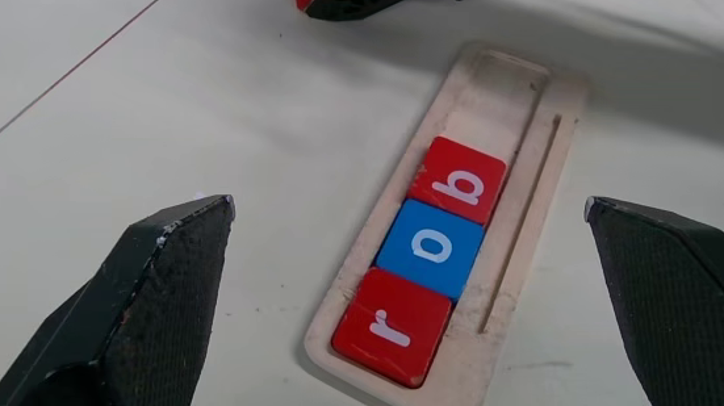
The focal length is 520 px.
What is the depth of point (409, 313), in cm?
16.9
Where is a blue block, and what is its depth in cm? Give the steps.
Position in the image: (430, 247)
Endpoints: (390, 229), (472, 265)
Size in pixels = sqrt((472 - 390)^2 + (265 - 229)^2) = 90 px
Physical size ≈ 3.1 cm
Depth = focal length * physical size / size in pixels = 520 * 3.1 / 90 = 17.9 cm
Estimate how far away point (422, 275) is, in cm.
17.6
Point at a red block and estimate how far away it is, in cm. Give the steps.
Position in the image: (392, 326)
Endpoints: (348, 308), (436, 346)
Size in pixels = sqrt((436 - 348)^2 + (346 - 308)^2) = 96 px
Physical size ≈ 3.0 cm
Depth = focal length * physical size / size in pixels = 520 * 3.0 / 96 = 16.2 cm
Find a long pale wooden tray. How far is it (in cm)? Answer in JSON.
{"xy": [499, 103], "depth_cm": 22.9}
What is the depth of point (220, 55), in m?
0.244
